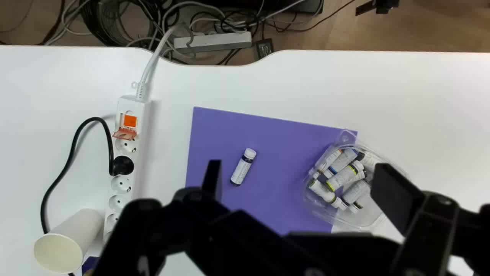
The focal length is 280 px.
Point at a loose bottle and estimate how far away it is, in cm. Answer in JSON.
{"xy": [243, 169], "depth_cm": 55.2}
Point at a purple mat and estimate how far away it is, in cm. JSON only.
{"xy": [283, 188], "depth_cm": 59.2}
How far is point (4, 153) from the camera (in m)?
0.56
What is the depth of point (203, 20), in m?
1.16
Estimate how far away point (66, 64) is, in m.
0.51
